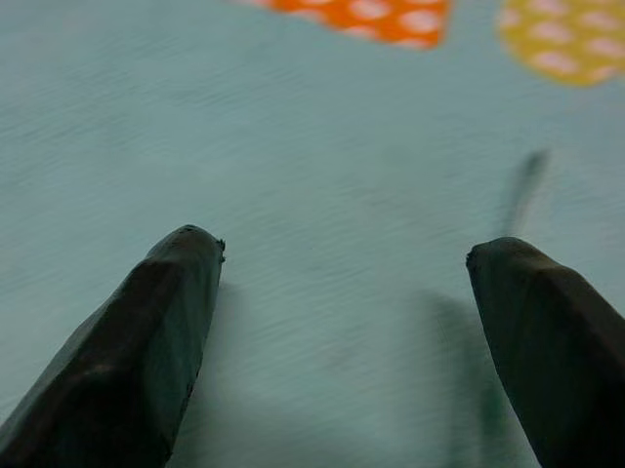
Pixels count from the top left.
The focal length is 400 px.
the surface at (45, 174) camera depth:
12.3 cm
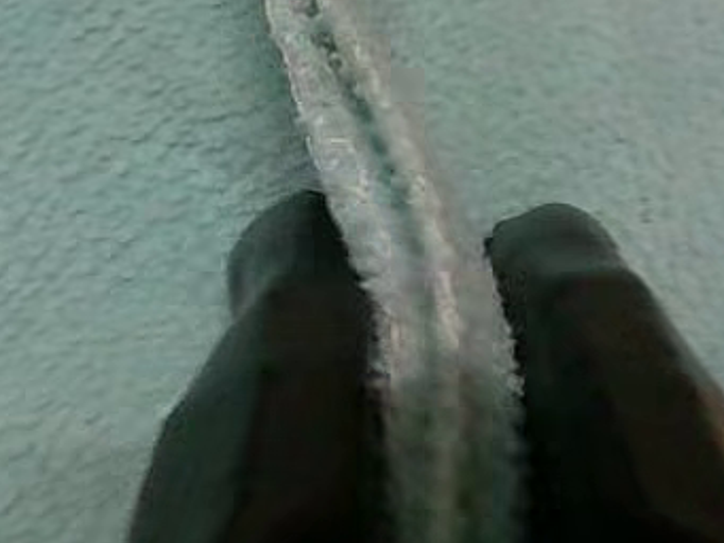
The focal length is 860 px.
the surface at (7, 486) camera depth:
9.1 cm
